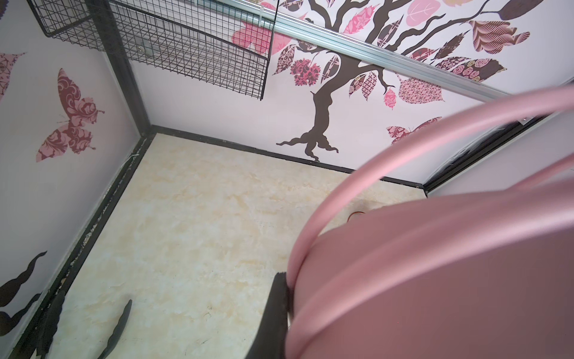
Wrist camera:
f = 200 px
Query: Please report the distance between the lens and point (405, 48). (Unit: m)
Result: 0.515 meters, roughly.
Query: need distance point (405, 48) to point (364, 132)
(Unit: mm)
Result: About 282 millimeters, straight-line.
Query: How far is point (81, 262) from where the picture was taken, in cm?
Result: 45.4 centimeters or so.
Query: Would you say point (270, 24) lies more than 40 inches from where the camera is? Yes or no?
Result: no
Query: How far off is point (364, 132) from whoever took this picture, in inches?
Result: 29.4 inches from the camera.
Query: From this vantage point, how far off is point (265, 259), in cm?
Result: The depth is 56.2 centimeters.
